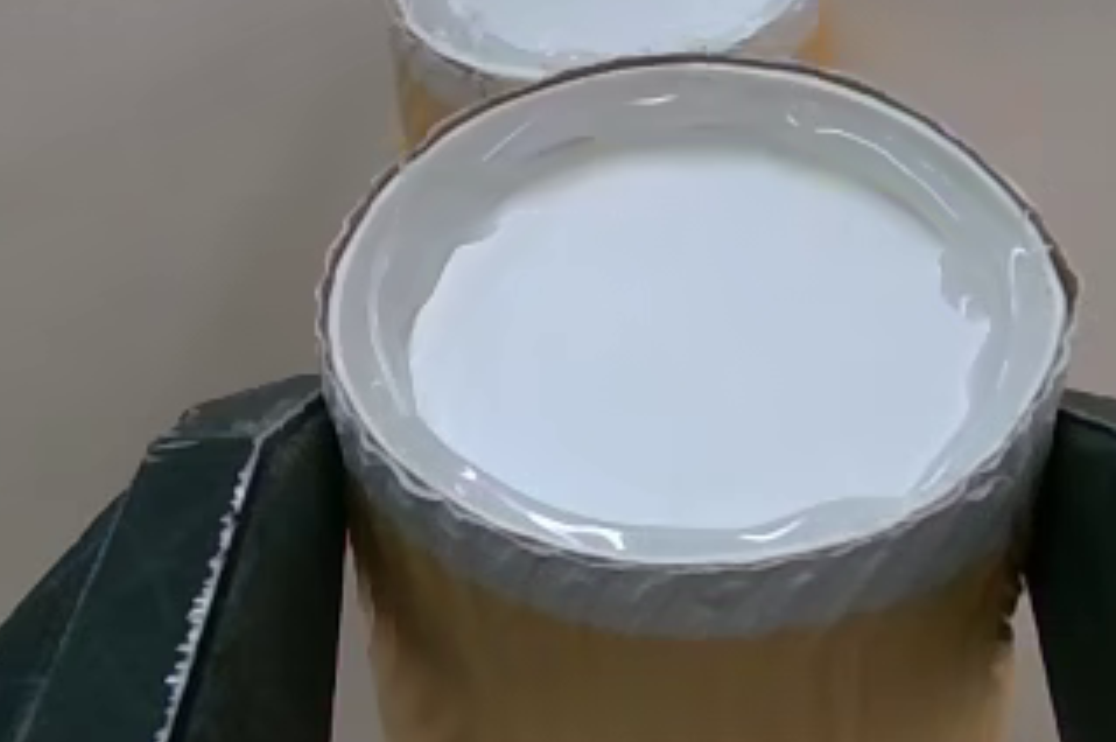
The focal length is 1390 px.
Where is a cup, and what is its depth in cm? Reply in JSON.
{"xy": [701, 334], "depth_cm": 9.9}
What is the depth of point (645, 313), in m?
0.101
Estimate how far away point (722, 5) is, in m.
0.152
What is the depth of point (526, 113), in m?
0.114
